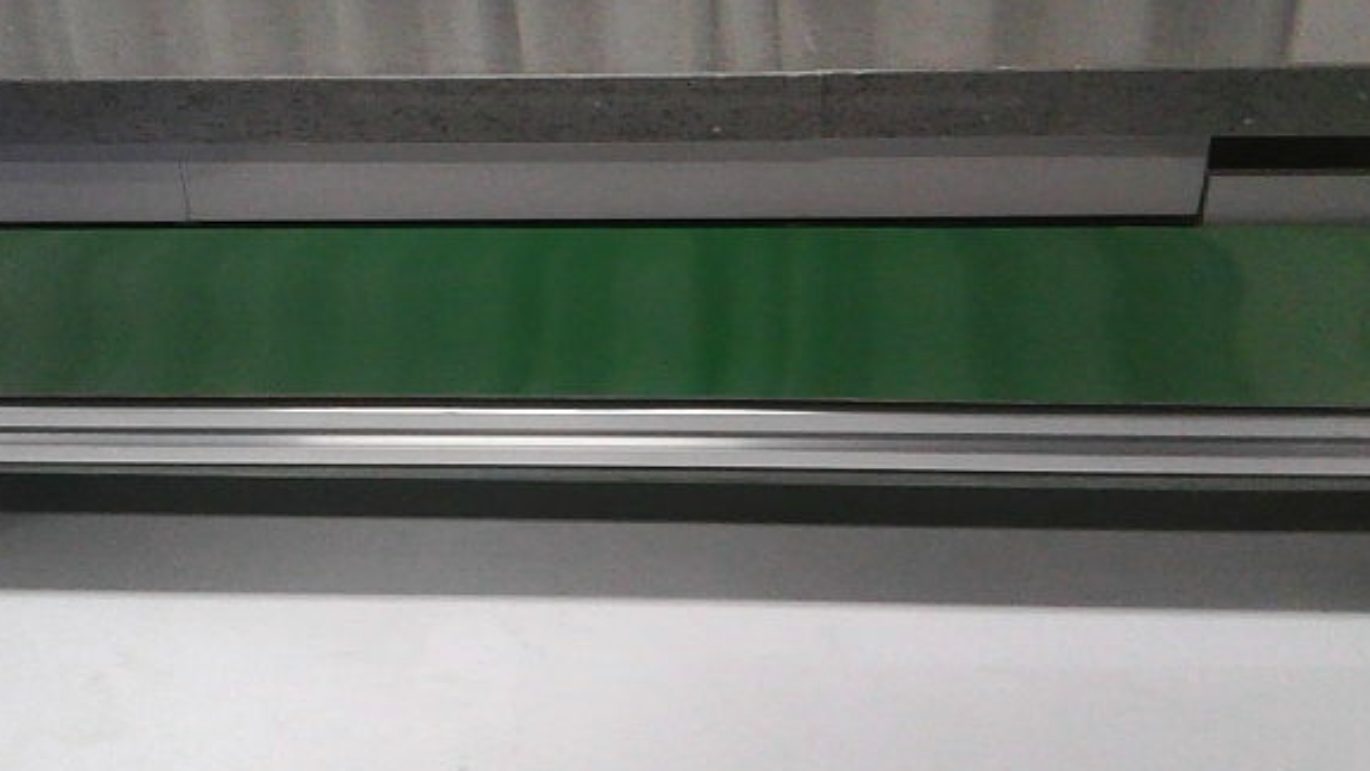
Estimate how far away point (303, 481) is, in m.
0.443
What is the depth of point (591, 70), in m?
0.650
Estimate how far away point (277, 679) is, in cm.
34.7
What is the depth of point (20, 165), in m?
0.697
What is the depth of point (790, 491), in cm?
43.2
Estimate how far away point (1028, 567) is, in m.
0.389
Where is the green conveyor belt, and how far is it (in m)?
(1195, 312), 0.404 m
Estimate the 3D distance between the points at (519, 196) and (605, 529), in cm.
32.5
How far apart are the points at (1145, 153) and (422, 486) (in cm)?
46.7
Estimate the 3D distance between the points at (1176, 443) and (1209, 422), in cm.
1.1
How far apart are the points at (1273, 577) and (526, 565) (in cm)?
24.5
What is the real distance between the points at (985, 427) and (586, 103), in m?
0.361
